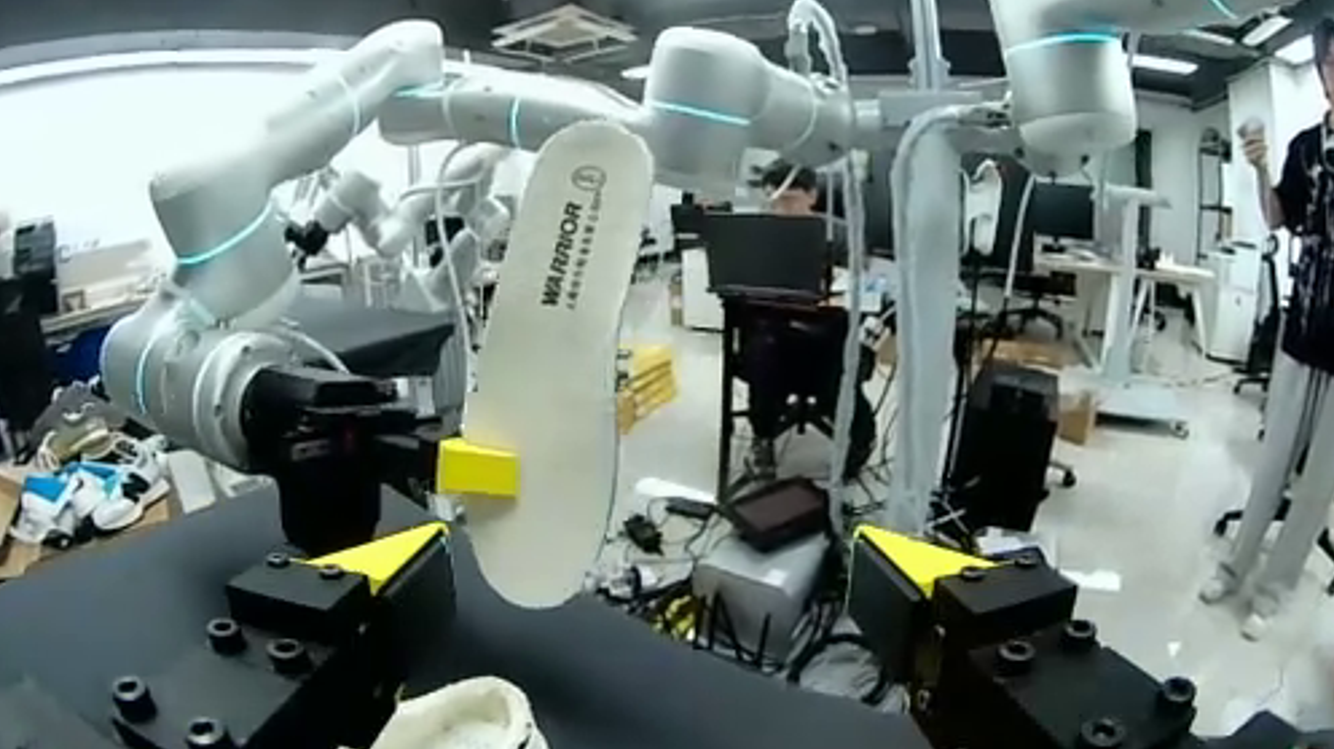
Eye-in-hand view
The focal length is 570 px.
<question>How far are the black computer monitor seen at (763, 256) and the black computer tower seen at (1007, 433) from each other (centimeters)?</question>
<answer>81.8 centimeters</answer>
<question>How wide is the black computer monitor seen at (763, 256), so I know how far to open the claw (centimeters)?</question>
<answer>22.8 centimeters</answer>
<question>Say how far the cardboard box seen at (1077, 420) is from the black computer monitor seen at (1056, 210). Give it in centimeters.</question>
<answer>163.2 centimeters</answer>
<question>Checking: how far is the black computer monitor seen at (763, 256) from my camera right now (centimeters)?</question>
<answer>156.2 centimeters</answer>
